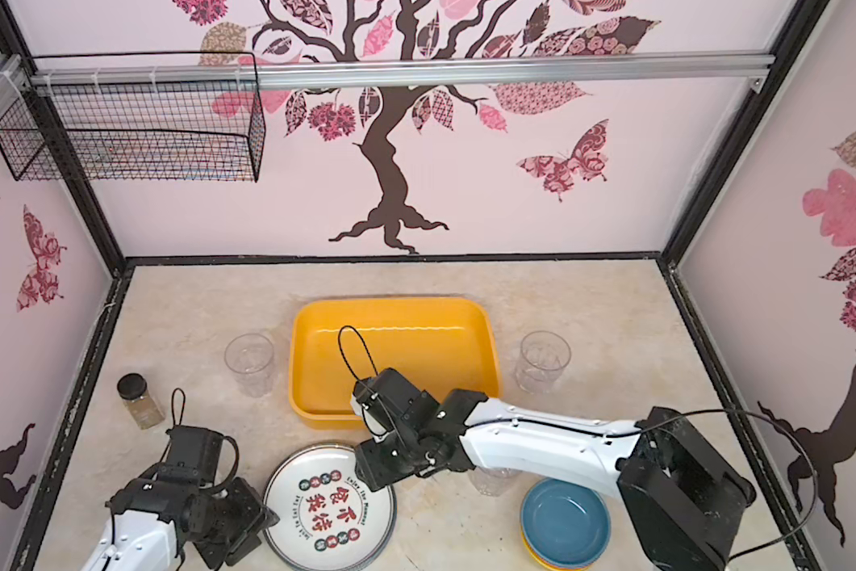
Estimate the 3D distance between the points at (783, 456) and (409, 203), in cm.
79.1
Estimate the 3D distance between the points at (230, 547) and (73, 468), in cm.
37.7
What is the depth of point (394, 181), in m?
1.149
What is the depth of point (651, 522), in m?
0.479
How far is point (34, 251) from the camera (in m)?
0.993
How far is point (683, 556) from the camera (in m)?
0.484
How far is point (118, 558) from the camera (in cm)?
52.7
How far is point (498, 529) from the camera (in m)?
0.882
